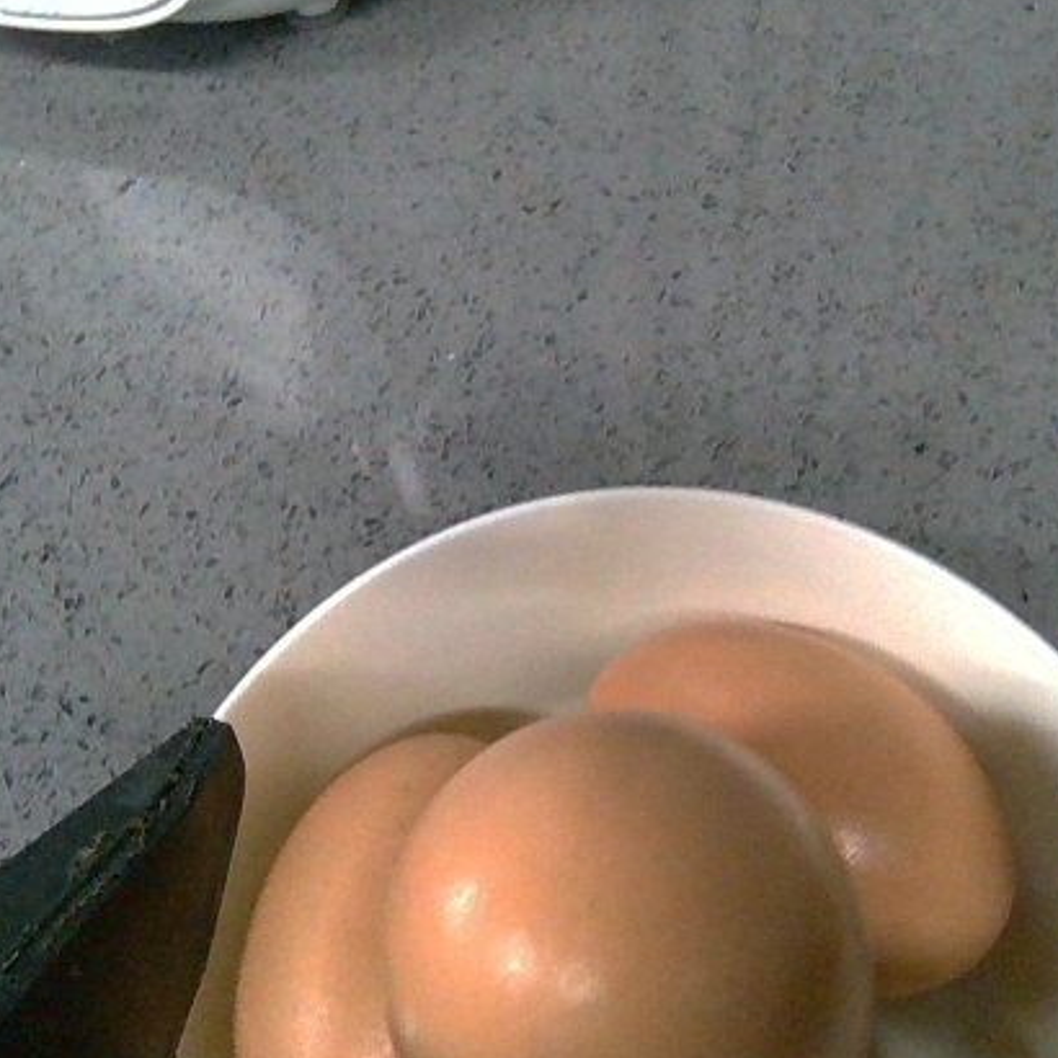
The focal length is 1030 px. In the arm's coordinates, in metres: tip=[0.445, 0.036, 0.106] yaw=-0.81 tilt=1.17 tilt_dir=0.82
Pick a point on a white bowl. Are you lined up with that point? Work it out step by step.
White bowl: at (501, 610)
Going straight down, the gripper lands at: (640, 748)
Error right in the image ~ -0.018 m
Error up in the image ~ 0.030 m
Image right, in the arm's axes = (cos(yaw), sin(yaw)) = (cos(-0.81), sin(-0.81)) = (0.689, -0.724)
Image up, in the arm's axes = (-sin(yaw), cos(yaw)) = (0.724, 0.689)
Move = error right * image right + error up * image up = -0.018 * (0.689, -0.724) + 0.030 * (0.724, 0.689) = (0.009, 0.034) m
Goal = tip + move = (0.445, 0.036) + (0.009, 0.034) = (0.454, 0.070) m
Length of the move = sqrt(0.009**2 + 0.034**2) = 0.035 m
Lined up (within 0.02 m)? 0.035 >= 0.02, so no
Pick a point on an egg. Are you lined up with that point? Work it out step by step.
Egg: at (894, 778)
Going straight down, the gripper lands at: (640, 748)
Error right in the image ~ 0.028 m
Error up in the image ~ 0.005 m (measured parallel to the ground, though from here the point appears below the landing spot)
Image right, in the arm's axes = (cos(yaw), sin(yaw)) = (cos(-0.81), sin(-0.81)) = (0.689, -0.724)
Image up, in the arm's axes = (-sin(yaw), cos(yaw)) = (0.724, 0.689)
Move = error right * image right + error up * image up = 0.028 * (0.689, -0.724) + 0.005 * (0.724, 0.689) = (0.023, -0.017) m
Goal = tip + move = (0.445, 0.036) + (0.023, -0.017) = (0.468, 0.019) m
Length of the move = sqrt(0.023**2 + (-0.017)**2) = 0.029 m
Lined up (within 0.02 m)? 0.029 >= 0.02, so no
